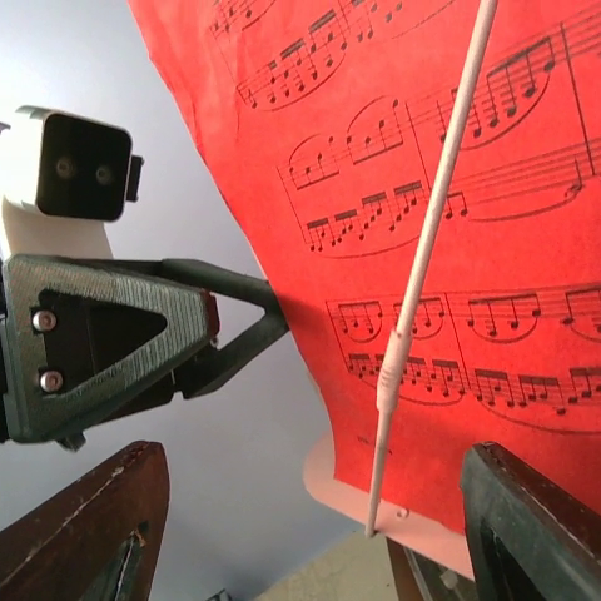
Counting only the direction the gripper points, the red sheet at x=564, y=332 is ahead of the jaw tips by 1.8 centimetres.
Depth aside, aligning with the red sheet at x=564, y=332 needs a move of 5.2 centimetres to the right and 2.1 centimetres up.
